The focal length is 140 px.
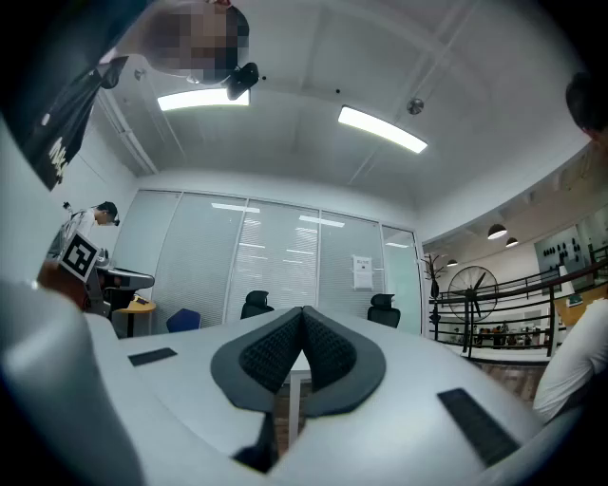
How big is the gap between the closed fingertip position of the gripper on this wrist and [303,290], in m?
1.70

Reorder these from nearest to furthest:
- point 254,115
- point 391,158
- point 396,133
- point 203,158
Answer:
point 396,133 → point 254,115 → point 203,158 → point 391,158

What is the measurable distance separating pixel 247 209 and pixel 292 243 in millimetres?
783

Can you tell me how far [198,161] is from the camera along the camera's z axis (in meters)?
1.97

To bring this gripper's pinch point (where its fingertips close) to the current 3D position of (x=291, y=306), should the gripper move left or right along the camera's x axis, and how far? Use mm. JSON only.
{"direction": "left", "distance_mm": 154}

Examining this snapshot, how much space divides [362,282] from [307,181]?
1756 millimetres

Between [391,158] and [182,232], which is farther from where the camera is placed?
[391,158]

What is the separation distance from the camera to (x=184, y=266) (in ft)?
4.86

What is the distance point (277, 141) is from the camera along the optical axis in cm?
227.7

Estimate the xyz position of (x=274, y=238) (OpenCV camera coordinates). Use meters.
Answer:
(-0.398, 0.005, 1.844)

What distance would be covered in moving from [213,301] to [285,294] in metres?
0.86

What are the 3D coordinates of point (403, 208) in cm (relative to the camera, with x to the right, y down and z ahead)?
(201.5, -61.5, 259.5)

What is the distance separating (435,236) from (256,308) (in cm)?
307.9

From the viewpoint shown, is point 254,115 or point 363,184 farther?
point 363,184

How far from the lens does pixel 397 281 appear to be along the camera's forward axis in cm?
207.6

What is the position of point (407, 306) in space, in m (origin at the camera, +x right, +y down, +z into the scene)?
(1.704, 1.133, 1.983)

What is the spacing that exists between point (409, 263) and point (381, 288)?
88.1cm

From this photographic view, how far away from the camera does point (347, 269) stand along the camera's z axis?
6.278 ft

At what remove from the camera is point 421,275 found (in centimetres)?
218.8

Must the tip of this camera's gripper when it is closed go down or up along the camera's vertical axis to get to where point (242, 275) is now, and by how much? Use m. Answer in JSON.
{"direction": "down", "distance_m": 0.392}

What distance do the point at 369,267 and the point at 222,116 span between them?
3402 mm

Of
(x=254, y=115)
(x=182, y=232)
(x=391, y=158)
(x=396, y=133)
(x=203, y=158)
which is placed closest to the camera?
(x=396, y=133)

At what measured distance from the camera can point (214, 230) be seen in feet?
5.60

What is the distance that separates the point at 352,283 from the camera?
1861 mm

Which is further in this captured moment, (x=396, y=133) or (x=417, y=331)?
(x=417, y=331)

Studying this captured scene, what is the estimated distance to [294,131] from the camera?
2085 mm

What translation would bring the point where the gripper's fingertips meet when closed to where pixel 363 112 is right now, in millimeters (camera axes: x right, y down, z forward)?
(597, -1323, 1014)
